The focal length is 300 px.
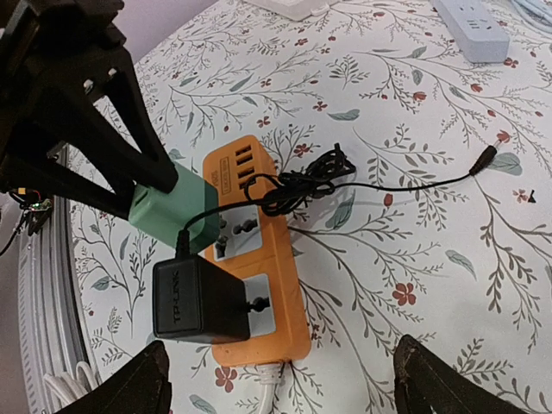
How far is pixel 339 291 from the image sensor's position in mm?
169

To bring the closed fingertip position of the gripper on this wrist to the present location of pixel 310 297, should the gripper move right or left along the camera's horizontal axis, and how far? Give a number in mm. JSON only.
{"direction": "right", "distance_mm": 19}

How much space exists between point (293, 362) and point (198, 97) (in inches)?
12.33

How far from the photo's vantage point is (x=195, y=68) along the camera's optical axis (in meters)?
0.40

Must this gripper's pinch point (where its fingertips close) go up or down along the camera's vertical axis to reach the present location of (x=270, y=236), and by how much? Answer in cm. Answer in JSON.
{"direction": "up", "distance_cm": 3.5}

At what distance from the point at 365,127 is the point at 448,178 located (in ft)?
0.26

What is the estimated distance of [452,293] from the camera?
0.461 feet

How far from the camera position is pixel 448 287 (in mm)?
143

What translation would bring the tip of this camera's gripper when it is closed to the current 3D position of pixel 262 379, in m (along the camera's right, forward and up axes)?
(-0.010, 0.064, -0.053)

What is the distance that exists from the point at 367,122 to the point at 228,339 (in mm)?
186

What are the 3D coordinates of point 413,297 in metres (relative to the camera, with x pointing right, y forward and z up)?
(0.077, 0.149, -0.052)

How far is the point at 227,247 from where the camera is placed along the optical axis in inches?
6.66

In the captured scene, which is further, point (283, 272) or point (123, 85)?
point (283, 272)

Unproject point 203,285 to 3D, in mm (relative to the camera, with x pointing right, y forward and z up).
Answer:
(-30, 115, -32)

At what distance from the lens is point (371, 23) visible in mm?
290

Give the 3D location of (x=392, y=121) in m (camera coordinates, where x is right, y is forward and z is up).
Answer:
(0.090, 0.212, 0.066)

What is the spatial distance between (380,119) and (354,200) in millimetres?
75

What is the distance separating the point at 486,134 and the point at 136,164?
0.22m

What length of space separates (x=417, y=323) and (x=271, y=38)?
0.37 m

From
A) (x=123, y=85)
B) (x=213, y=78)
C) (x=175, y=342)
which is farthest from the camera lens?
(x=213, y=78)

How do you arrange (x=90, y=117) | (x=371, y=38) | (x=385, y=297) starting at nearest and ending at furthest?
1. (x=90, y=117)
2. (x=385, y=297)
3. (x=371, y=38)

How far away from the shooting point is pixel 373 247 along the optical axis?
0.17 metres

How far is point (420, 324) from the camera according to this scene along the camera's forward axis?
5.52 inches

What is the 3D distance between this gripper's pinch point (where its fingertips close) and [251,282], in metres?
0.06

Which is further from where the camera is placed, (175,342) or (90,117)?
(175,342)

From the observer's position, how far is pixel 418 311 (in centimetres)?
14.4

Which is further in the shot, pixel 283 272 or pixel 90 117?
pixel 283 272
